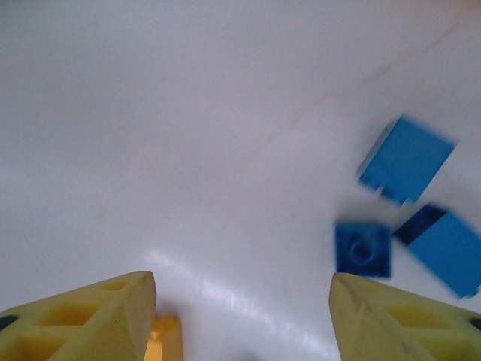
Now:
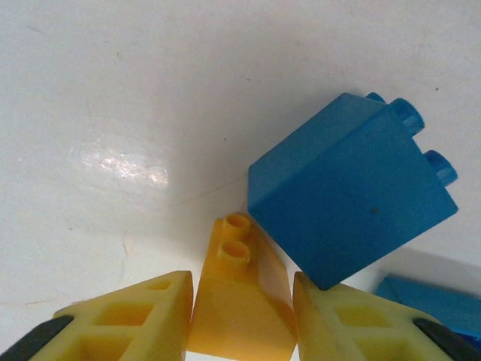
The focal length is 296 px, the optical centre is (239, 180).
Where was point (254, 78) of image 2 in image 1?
[218, 345]
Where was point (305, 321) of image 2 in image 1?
on the gripper
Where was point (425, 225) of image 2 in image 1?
out of view
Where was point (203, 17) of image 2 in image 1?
[202, 321]
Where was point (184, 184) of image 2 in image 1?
out of view
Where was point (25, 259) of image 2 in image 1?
out of view
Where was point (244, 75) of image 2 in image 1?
[214, 343]
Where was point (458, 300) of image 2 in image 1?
out of view
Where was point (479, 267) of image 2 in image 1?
out of view
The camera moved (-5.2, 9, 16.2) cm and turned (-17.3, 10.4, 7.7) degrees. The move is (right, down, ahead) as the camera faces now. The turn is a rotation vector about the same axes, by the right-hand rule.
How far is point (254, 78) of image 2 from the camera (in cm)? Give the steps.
Match in image 1: (218, 345)
Lens distortion: small
With the camera's turn undone = (218, 345) rotated by (17.3, -10.4, -7.7) degrees = (183, 249)
Disparity in y = 249 − 78 = 171 px
Pixels from centre = 249 − 180 = 69 px
Depth = (focal length × move down − pixels from centre × move ahead) / disparity = (296 × 9 − 69 × 16.2) / 171 = (2664 − 1117.8) / 171 = 1546.2 / 171 = 9.0 cm
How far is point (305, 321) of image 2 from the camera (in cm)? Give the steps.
Match in image 1: it moves with the camera, so can't triangulate
Estimated depth ≈ 7.9 cm
